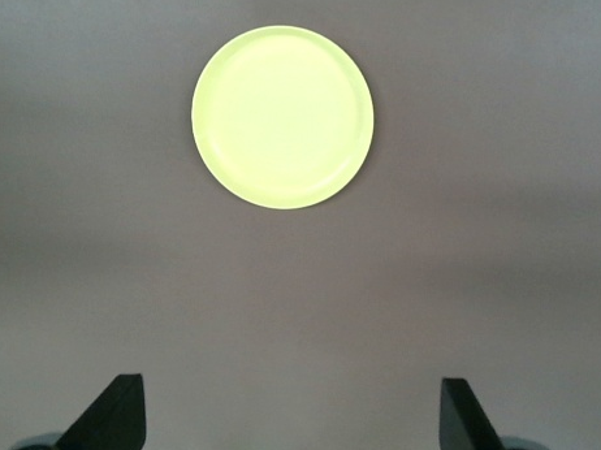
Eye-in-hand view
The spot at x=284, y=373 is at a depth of 59.0 centimetres.
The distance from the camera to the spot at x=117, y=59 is 51.9 centimetres.
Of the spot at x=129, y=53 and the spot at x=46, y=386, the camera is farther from the spot at x=46, y=386.
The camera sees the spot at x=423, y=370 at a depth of 57.4 centimetres.
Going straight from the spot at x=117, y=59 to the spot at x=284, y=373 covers 38.7 centimetres.
